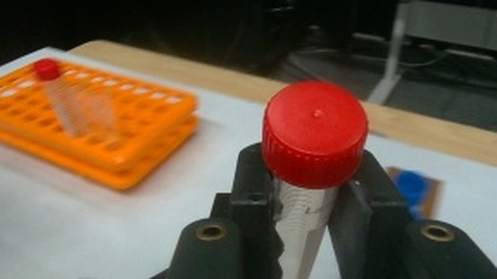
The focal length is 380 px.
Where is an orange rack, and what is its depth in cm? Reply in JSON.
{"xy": [114, 154], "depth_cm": 32.2}
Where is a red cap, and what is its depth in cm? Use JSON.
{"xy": [314, 119], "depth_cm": 8.0}
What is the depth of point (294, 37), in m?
2.05
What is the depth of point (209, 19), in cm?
159.3
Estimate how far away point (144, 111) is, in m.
0.38
